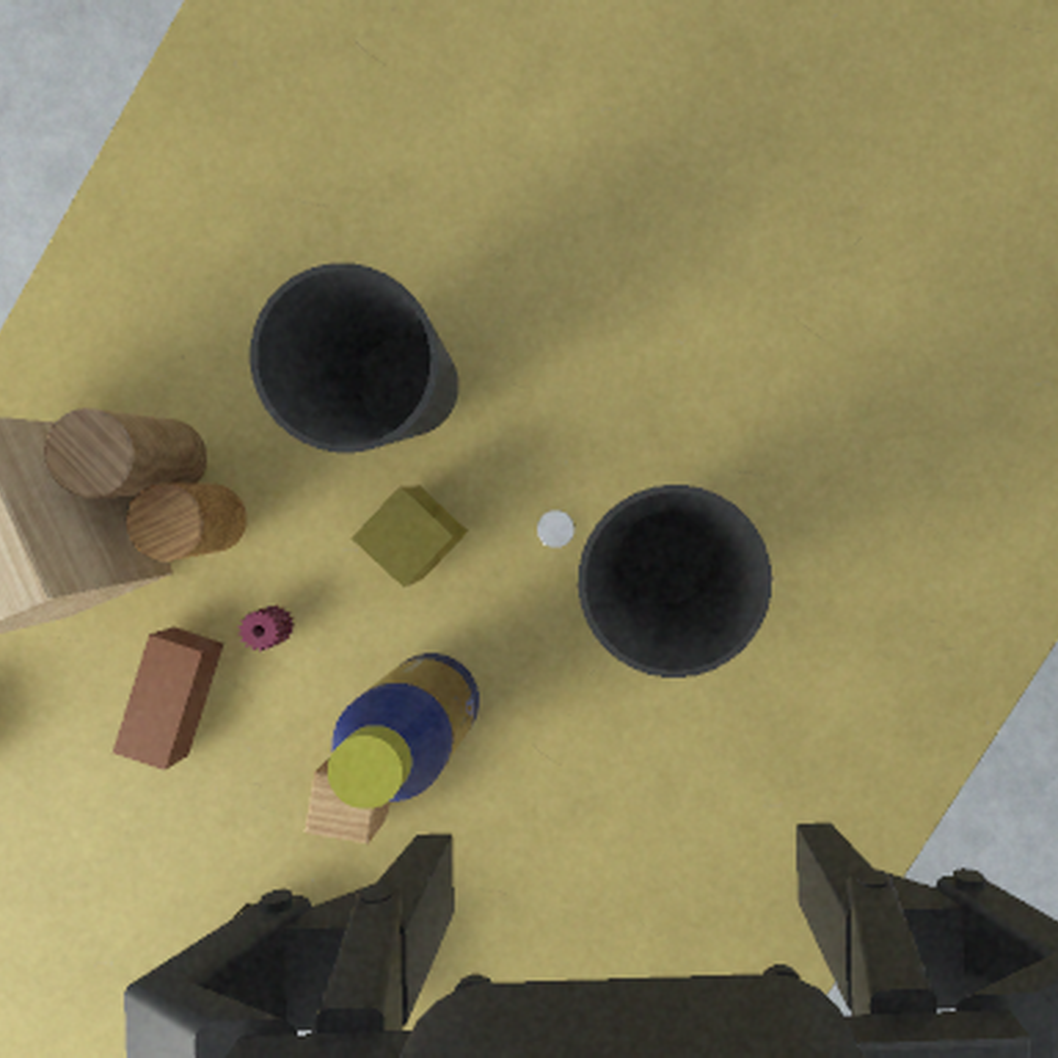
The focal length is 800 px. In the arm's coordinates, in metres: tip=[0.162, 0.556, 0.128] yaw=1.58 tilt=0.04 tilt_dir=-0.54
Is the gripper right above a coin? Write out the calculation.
Coin: pixel (555, 527)
Where the gripper would land: (631, 664)
Gap right in the picture ≈ -0.039 m
Gap up in the picture ≈ 0.049 m
Picture right, in the arm's axes = (cos(yaw), sin(yaw)) = (cos(1.58), sin(1.58)) = (-0.009, 1.000)
Picture up, in the arm's axes = (-sin(yaw), cos(yaw)) = (-1.000, -0.009)
Move = gap right * picture right + gap up * picture up = -0.039 * (-0.009, 1.000) + 0.049 * (-1.000, -0.009) = (-0.049, -0.039) m
Target = tip + move = (0.162, 0.556) + (-0.049, -0.039) = (0.113, 0.517) m
Distance to move = sqrt((-0.049)^2 + (-0.039)^2) = 0.063 m
Lined up (within 0.02 m)? 0.063 >= 0.02, so no
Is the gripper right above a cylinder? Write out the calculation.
Cylinder: pixel (185, 519)
Where the gripper would land: (631, 664)
Gap right in the picture ≈ -0.206 m
Gap up in the picture ≈ 0.059 m
Picture right, in the arm's axes = (cos(yaw), sin(yaw)) = (cos(1.58), sin(1.58)) = (-0.009, 1.000)
Picture up, in the arm's axes = (-sin(yaw), cos(yaw)) = (-1.000, -0.009)
Move = gap right * picture right + gap up * picture up = -0.206 * (-0.009, 1.000) + 0.059 * (-1.000, -0.009) = (-0.057, -0.207) m
Target = tip + move = (0.162, 0.556) + (-0.057, -0.207) = (0.105, 0.349) m
Distance to move = sqrt((-0.057)^2 + (-0.207)^2) = 0.215 m
Lined up (within 0.02 m)? 0.215 >= 0.02, so no
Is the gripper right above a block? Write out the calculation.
Block: pixel (409, 535)
Where the gripper would land: (631, 664)
Gap right in the picture ≈ -0.106 m
Gap up in the picture ≈ 0.049 m
Picture right, in the arm's axes = (cos(yaw), sin(yaw)) = (cos(1.58), sin(1.58)) = (-0.009, 1.000)
Picture up, in the arm's axes = (-sin(yaw), cos(yaw)) = (-1.000, -0.009)
Move = gap right * picture right + gap up * picture up = -0.106 * (-0.009, 1.000) + 0.049 * (-1.000, -0.009) = (-0.048, -0.106) m
Target = tip + move = (0.162, 0.556) + (-0.048, -0.106) = (0.114, 0.450) m
Distance to move = sqrt((-0.048)^2 + (-0.106)^2) = 0.116 m
Lined up (within 0.02 m)? 0.116 >= 0.02, so no
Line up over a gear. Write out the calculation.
Gear: pixel (265, 626)
Where the gripper would land: (631, 664)
Gap right in the picture ≈ -0.183 m
Gap up in the picture ≈ 0.004 m
Picture right, in the arm's axes = (cos(yaw), sin(yaw)) = (cos(1.58), sin(1.58)) = (-0.009, 1.000)
Picture up, in the arm's axes = (-sin(yaw), cos(yaw)) = (-1.000, -0.009)
Move = gap right * picture right + gap up * picture up = -0.183 * (-0.009, 1.000) + 0.004 * (-1.000, -0.009) = (-0.002, -0.183) m
Target = tip + move = (0.162, 0.556) + (-0.002, -0.183) = (0.160, 0.373) m
Distance to move = sqrt((-0.002)^2 + (-0.183)^2) = 0.183 m
Lined up already (within 0.02 m)? 0.183 >= 0.02, so no
